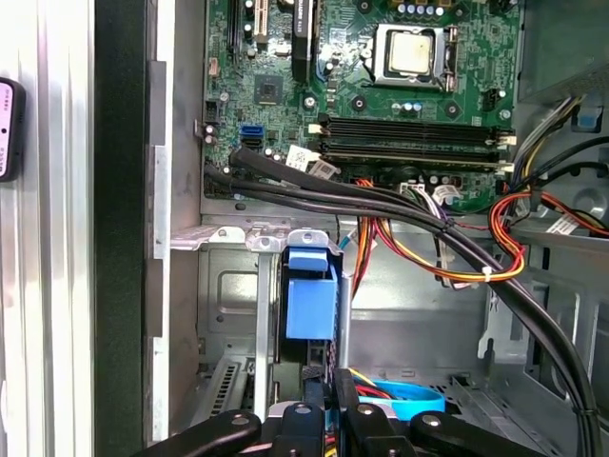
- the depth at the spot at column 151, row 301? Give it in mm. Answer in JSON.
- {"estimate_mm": 148}
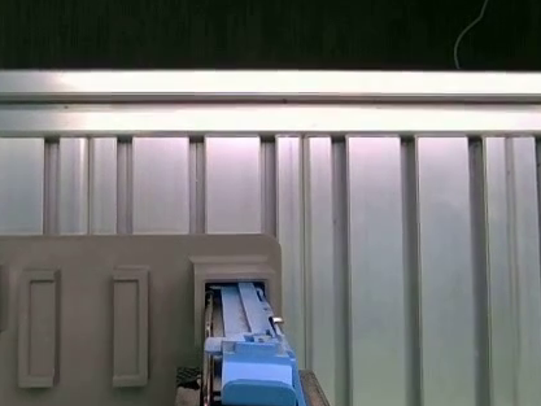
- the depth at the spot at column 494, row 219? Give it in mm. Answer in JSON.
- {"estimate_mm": 307}
